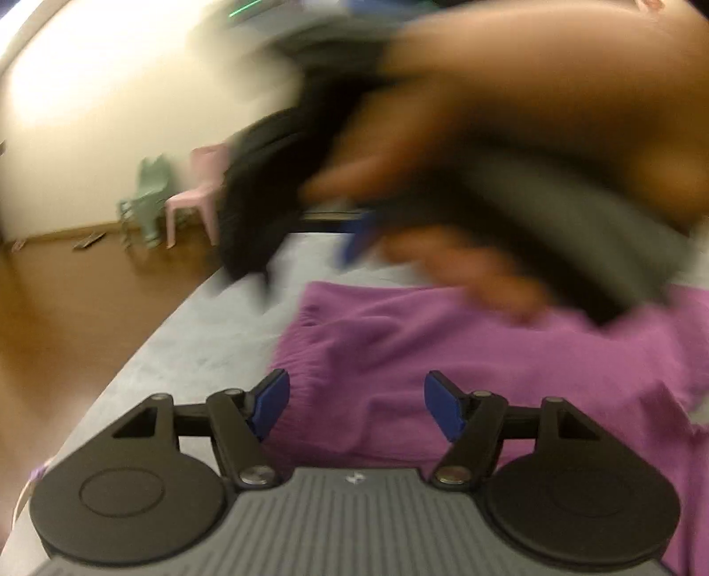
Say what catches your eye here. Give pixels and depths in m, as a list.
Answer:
- purple knit garment (465, 354): 0.267 m
- green chair (148, 208): 1.880 m

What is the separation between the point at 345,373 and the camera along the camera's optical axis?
0.831 ft

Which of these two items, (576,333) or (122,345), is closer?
(576,333)

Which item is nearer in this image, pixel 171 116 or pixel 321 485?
pixel 321 485

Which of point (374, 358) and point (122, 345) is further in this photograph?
point (122, 345)

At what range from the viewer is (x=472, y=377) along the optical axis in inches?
9.54

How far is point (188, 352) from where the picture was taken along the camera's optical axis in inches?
10.88

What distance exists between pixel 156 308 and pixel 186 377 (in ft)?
4.336

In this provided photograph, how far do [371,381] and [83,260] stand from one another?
2684mm

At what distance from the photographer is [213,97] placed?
158.8cm

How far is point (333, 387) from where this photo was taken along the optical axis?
0.797 feet

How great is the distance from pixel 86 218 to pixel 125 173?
3.037ft

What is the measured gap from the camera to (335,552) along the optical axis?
1.74 inches

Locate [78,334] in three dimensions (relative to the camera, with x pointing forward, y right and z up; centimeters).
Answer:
(116.2, -133.2, -16.0)

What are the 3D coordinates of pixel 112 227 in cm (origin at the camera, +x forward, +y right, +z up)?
(227.5, -214.1, 64.9)

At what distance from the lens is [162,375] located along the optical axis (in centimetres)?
25.0

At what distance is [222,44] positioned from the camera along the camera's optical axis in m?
1.366

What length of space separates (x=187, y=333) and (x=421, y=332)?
22.6 centimetres
